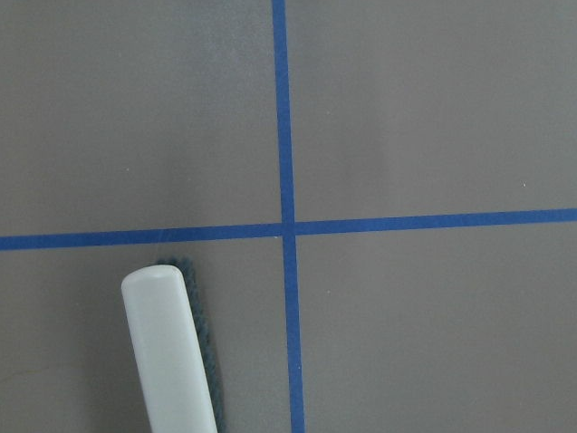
range to the spot at column 117, row 35:
12.0 inches.
camera proximity the spot at column 322, row 69 vs the spot at column 140, row 355:
The spot at column 140, row 355.
the spot at column 466, row 366 depth value:
12.4 inches.
depth of the spot at column 283, row 150:
12.2 inches.
estimated depth of the spot at column 91, row 407:
11.8 inches.
sensor-to-spot at column 312, row 312 distance:
12.2 inches.
estimated 3D distance, the spot at column 140, row 355 to the spot at column 466, row 366:
9.2 inches.
